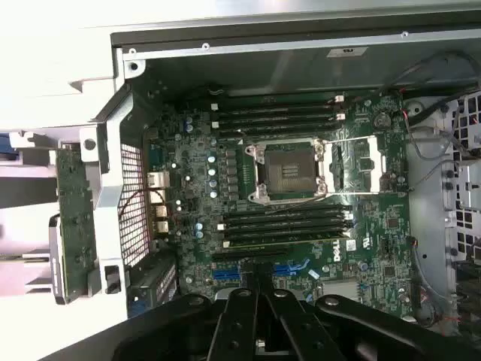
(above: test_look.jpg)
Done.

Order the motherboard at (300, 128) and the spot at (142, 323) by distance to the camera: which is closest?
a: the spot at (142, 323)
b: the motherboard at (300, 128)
a: the spot at (142, 323)
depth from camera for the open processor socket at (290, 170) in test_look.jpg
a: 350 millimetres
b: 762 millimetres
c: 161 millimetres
a: 350 millimetres
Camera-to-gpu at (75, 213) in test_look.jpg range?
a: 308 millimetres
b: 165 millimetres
a: 308 millimetres
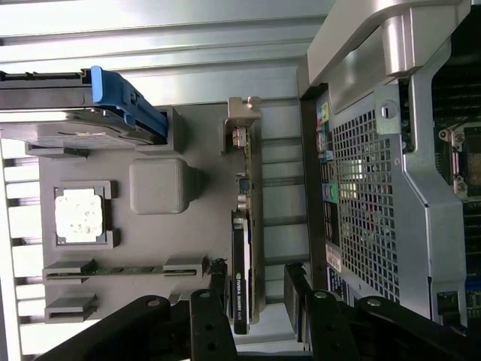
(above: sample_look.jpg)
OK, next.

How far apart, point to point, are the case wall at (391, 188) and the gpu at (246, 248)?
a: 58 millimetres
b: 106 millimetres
b: 106 millimetres
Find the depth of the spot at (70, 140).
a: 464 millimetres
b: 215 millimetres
b: 215 millimetres
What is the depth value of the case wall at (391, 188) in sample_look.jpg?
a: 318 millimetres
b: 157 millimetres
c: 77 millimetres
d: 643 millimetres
b: 157 millimetres
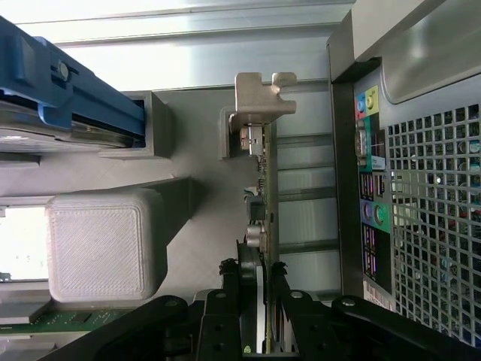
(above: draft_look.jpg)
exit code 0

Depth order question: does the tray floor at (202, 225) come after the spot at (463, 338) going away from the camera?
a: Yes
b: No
a: Yes
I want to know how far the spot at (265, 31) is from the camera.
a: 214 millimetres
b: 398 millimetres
a: 214 millimetres
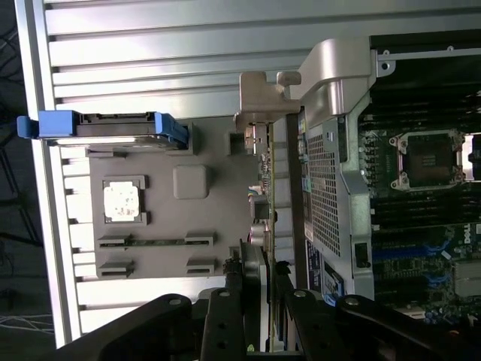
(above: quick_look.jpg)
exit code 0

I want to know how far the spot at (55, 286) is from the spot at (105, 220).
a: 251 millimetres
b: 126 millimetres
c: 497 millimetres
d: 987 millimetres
b: 126 millimetres
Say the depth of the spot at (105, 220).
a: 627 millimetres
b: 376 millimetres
b: 376 millimetres
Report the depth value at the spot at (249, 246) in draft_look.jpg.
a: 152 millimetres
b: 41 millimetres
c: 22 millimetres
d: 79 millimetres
a: 152 millimetres
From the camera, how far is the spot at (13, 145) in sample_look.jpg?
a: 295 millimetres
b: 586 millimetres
a: 295 millimetres
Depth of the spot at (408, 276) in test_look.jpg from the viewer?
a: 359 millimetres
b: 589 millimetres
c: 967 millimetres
a: 359 millimetres
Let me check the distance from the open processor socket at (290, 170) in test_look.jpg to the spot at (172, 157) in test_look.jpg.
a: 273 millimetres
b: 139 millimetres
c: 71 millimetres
b: 139 millimetres
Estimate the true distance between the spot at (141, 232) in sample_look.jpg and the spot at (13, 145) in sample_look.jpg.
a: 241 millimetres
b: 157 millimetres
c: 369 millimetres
b: 157 millimetres
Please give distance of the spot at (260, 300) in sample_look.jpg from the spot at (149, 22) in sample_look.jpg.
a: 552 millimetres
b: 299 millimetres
b: 299 millimetres
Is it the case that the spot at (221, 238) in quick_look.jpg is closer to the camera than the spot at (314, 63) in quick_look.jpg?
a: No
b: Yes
a: No
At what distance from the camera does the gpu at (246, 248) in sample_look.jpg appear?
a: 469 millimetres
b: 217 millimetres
b: 217 millimetres
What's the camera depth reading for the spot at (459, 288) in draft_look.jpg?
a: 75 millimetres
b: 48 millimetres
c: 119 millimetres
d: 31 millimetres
c: 119 millimetres
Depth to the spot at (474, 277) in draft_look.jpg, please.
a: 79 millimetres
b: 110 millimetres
b: 110 millimetres
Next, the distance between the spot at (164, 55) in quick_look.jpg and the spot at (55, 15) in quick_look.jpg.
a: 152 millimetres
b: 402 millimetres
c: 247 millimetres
a: 152 millimetres
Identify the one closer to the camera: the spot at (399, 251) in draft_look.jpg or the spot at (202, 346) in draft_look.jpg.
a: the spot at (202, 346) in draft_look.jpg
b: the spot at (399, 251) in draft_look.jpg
a: the spot at (202, 346) in draft_look.jpg
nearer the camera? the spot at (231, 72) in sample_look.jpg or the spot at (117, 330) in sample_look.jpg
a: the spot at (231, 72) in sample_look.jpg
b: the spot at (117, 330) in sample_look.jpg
b: the spot at (117, 330) in sample_look.jpg
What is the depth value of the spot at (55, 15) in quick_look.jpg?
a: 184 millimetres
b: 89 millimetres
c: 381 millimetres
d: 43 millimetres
c: 381 millimetres
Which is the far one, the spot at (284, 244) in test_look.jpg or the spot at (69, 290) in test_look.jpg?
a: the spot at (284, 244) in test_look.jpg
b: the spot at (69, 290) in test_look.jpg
a: the spot at (284, 244) in test_look.jpg
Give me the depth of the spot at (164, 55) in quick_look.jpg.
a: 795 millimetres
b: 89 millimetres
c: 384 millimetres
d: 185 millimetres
c: 384 millimetres
